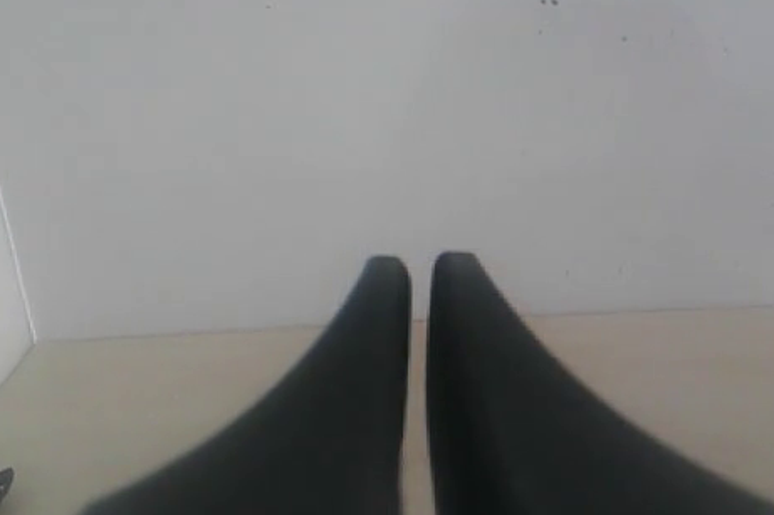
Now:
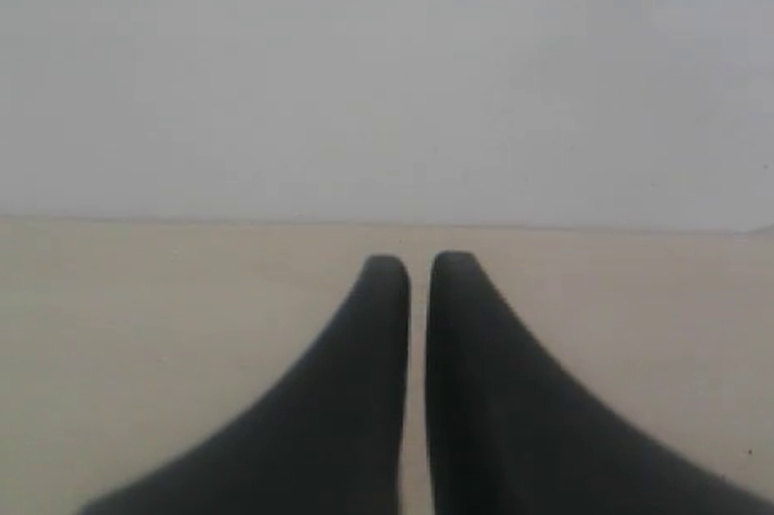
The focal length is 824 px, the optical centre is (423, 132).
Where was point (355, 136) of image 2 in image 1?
[467, 244]
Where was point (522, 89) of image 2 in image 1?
[611, 193]
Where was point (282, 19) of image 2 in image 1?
[400, 154]
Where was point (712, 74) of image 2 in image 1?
out of view
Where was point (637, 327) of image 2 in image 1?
[733, 408]
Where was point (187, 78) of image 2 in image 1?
[324, 208]
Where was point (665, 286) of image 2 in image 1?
[756, 362]
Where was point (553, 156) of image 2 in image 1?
[643, 247]
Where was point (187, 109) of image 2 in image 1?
[326, 234]
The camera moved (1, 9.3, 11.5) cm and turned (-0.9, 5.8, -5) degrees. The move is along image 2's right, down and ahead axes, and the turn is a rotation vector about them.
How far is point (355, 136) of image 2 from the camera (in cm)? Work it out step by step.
In image 1: (467, 244)
Lens distortion: small
Without the rotation = (467, 244) rotated by (0.9, -5.8, 5) degrees = (374, 231)
Shift in y = 231 - 136 = 95 px
Pixels from centre = 231 - 132 = 99 px
Depth = (focal length * move down - pixels from centre * move ahead) / shift = (824 * 9.3 - 99 * 11.5) / 95 = (7663.2 - 1138.5) / 95 = 6524.7 / 95 = 68.7 cm
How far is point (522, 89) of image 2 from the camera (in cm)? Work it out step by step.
In image 1: (611, 193)
Lens distortion: small
Without the rotation = (611, 193) rotated by (0.9, -5.8, 5) degrees = (520, 191)
Shift in y = 191 - 89 = 102 px
Pixels from centre = 191 - 132 = 59 px
Depth = (focal length * move down - pixels from centre * move ahead) / shift = (824 * 9.3 - 59 * 11.5) / 102 = (7663.2 - 678.5) / 102 = 6984.7 / 102 = 68.5 cm
